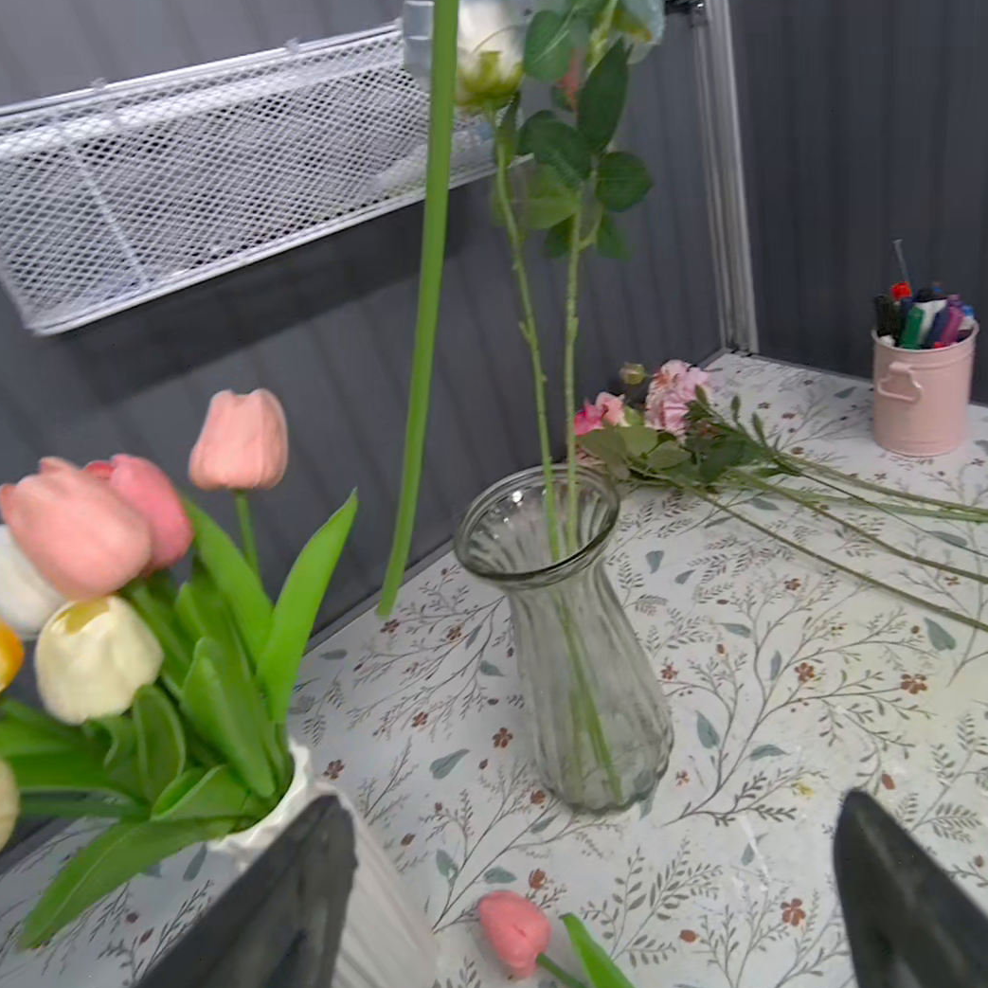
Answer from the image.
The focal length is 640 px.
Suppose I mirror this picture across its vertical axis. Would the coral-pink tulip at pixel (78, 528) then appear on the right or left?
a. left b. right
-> b
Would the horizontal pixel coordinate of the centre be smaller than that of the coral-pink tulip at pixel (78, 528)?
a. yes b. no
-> b
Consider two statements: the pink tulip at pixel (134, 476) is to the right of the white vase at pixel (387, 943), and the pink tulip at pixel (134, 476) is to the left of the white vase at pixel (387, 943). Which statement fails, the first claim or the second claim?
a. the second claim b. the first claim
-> b
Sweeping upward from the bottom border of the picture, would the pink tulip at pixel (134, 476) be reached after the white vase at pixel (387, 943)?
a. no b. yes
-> b
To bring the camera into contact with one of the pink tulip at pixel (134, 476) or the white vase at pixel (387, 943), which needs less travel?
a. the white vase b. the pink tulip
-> b
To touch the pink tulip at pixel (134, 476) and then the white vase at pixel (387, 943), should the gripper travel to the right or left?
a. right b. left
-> a
